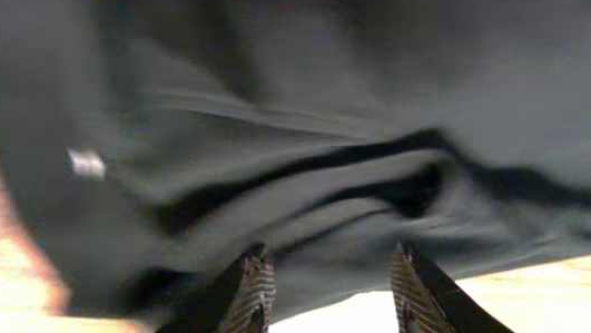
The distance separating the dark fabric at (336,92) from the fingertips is 3.4 in.
